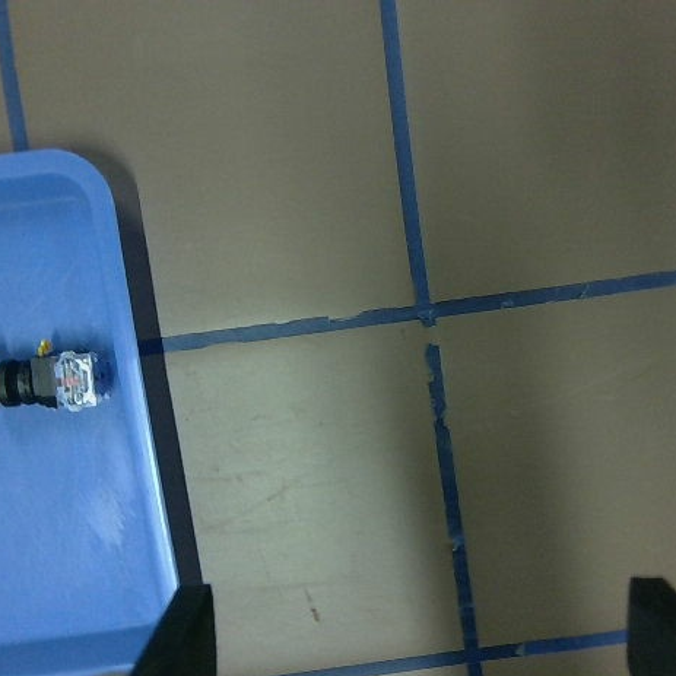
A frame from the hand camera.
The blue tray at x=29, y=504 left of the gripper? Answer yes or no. yes
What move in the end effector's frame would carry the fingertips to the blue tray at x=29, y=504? left 0.235 meters, down 0.075 meters, forward 0.279 meters
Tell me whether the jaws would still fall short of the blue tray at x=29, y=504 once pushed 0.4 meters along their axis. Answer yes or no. no
